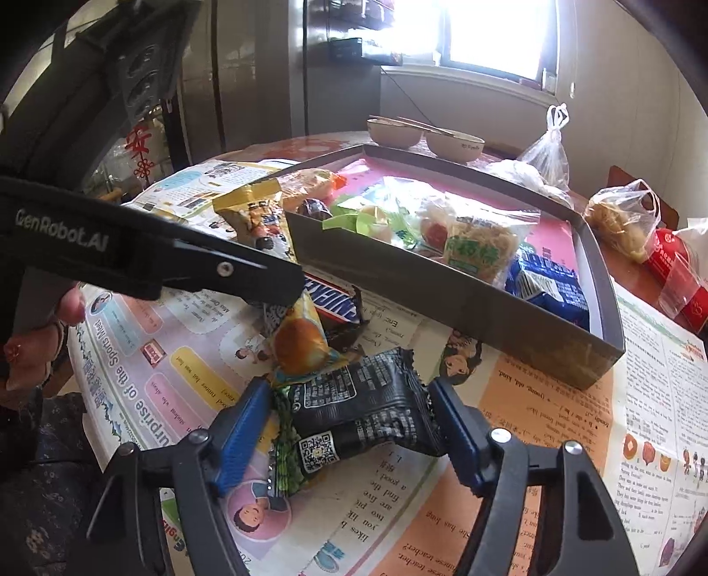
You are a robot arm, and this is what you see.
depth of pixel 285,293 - 108 millimetres
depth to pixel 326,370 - 115 millimetres
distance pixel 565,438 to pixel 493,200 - 267 millimetres
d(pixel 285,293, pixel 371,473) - 83 millimetres
